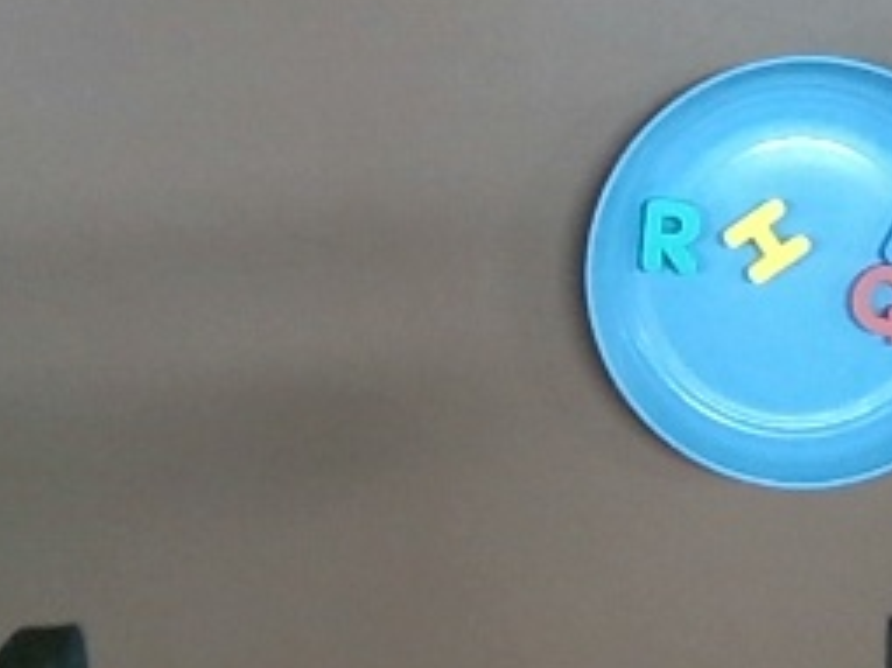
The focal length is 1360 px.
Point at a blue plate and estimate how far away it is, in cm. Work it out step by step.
Position in the image: (802, 236)
Edge pixels: (804, 57), (804, 487)
Size in pixels = 487 − 57 = 430 px
Real size ≈ 19.6 cm
Depth = focal length × real size ÷ size in pixels = 1360 × 19.6 ÷ 430 = 62.0 cm
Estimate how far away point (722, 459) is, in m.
0.618
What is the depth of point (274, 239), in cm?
63.1
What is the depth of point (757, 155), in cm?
62.4
